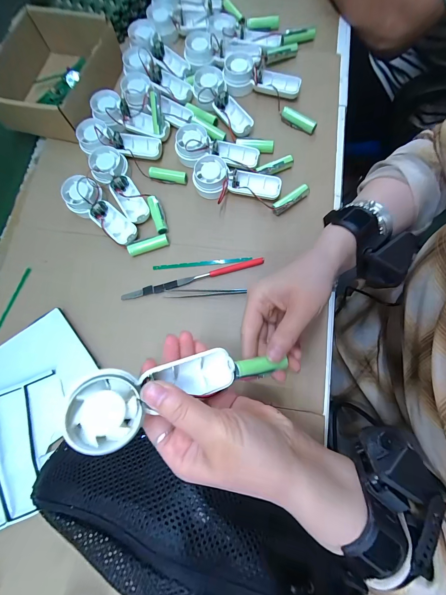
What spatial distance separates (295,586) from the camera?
180 mm

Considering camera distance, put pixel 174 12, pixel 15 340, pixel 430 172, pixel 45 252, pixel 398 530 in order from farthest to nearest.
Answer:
pixel 174 12 > pixel 45 252 > pixel 15 340 > pixel 430 172 > pixel 398 530

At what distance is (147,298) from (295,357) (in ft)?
0.606

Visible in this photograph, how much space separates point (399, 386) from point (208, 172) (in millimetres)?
343

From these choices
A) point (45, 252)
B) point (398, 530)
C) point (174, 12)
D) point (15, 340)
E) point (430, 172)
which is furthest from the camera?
point (174, 12)

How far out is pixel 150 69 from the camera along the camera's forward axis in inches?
14.05

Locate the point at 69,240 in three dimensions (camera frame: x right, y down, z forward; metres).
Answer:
(-0.200, -0.075, 0.328)

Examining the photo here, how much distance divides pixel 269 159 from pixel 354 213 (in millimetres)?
156

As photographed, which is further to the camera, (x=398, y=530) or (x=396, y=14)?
(x=396, y=14)

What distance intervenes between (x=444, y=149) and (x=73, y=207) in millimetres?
418

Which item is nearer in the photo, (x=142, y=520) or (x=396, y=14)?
(x=142, y=520)

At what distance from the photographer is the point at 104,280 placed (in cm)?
31.3

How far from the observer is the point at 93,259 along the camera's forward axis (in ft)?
1.049

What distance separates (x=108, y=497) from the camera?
0.630 feet

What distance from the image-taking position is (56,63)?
0.409 metres

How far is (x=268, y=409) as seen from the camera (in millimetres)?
184

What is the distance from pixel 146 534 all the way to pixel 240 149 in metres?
0.403

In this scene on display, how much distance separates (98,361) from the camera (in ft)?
0.941

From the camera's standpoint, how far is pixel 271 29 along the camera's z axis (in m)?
0.387

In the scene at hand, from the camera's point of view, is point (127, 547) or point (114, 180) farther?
point (114, 180)

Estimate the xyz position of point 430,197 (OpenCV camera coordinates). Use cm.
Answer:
(21.9, -10.5, 26.6)

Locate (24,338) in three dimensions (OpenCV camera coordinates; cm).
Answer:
(-23.2, 4.7, 29.4)

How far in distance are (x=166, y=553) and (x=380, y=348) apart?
288 mm
